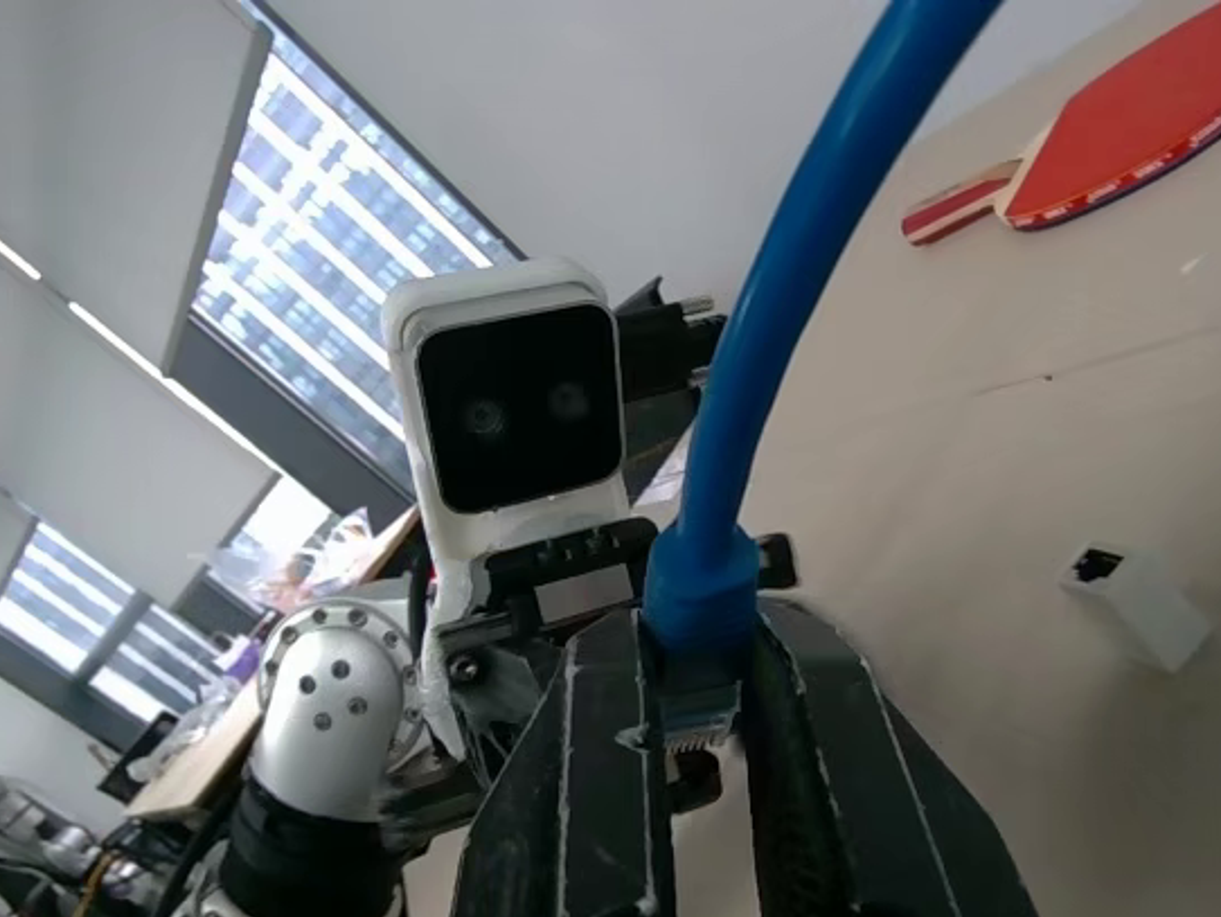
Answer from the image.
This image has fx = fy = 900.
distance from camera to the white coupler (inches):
9
